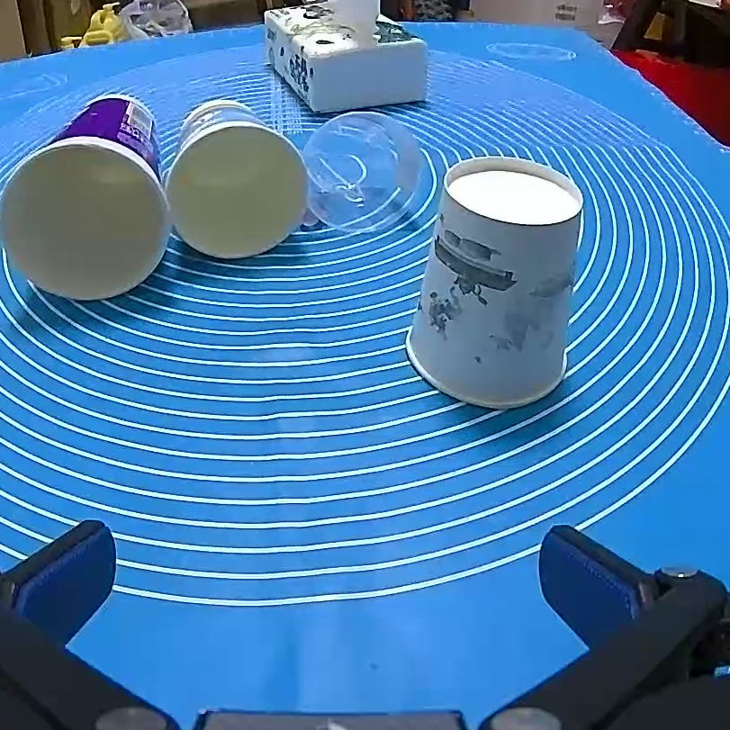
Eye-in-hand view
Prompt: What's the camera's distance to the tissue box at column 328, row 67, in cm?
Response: 42.6 cm.

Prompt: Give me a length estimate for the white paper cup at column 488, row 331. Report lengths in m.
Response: 0.094 m.

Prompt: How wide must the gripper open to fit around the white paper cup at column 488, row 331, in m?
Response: 0.053 m.

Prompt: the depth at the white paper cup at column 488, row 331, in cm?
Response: 23.4 cm.

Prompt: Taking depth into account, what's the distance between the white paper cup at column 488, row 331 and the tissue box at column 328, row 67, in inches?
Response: 10.9 in.

